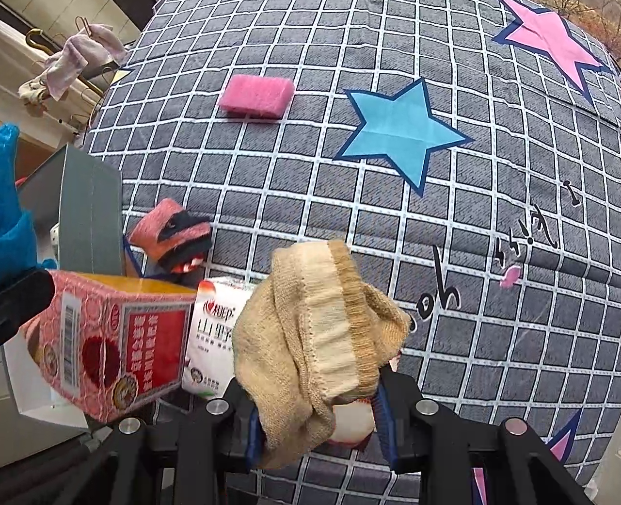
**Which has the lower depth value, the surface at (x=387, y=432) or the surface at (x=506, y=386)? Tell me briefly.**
Closer: the surface at (x=387, y=432)

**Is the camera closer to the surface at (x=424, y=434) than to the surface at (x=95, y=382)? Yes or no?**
Yes

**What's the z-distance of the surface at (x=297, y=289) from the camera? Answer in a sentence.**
The camera is 9.8 centimeters from the surface at (x=297, y=289).

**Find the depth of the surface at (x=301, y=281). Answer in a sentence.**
The depth is 9.8 centimeters.

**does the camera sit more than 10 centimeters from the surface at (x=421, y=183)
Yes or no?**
Yes

